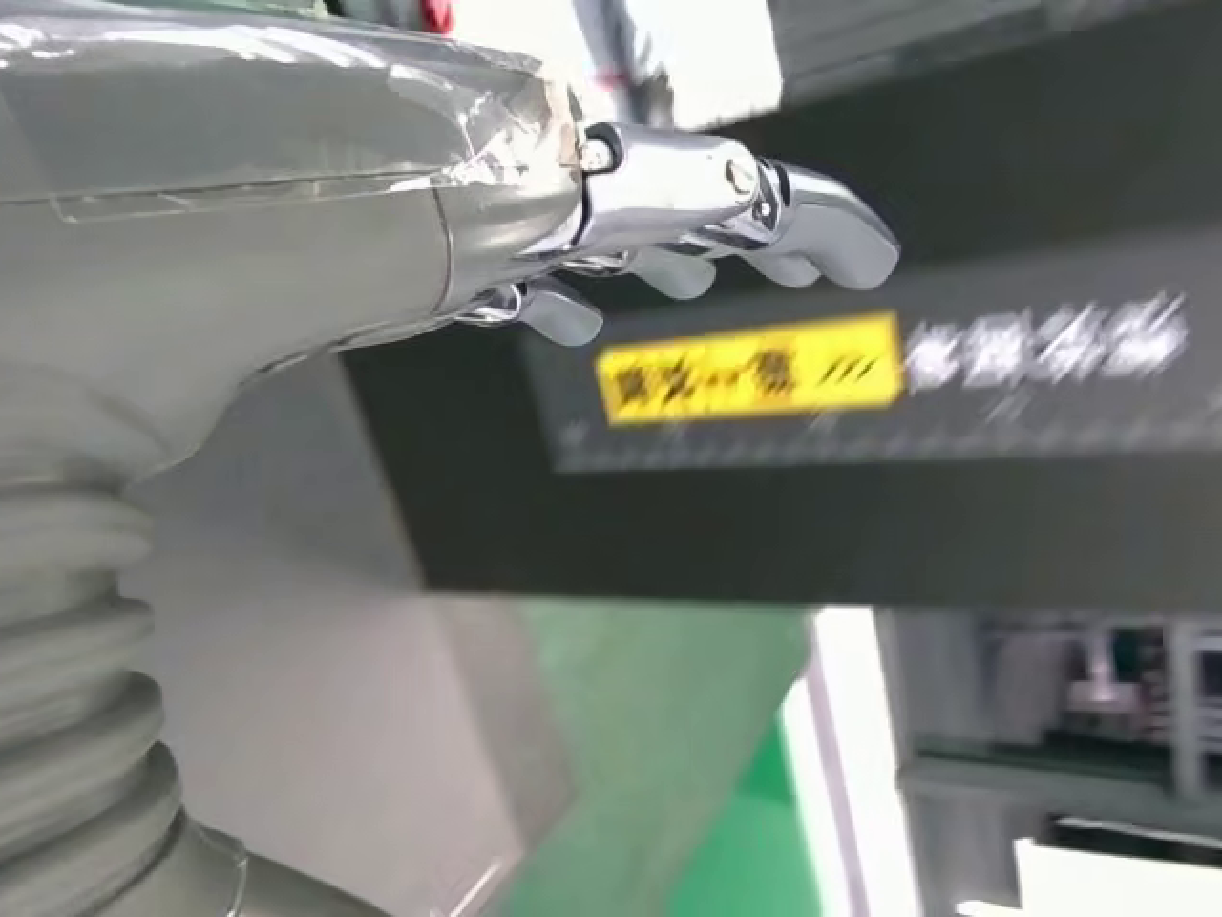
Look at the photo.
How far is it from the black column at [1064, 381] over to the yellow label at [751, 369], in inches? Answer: I get 3.3 in.
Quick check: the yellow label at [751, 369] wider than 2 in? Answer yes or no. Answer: No
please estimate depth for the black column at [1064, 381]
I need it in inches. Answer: 7.9 in from the camera.
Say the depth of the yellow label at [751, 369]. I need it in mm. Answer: That's 237 mm.
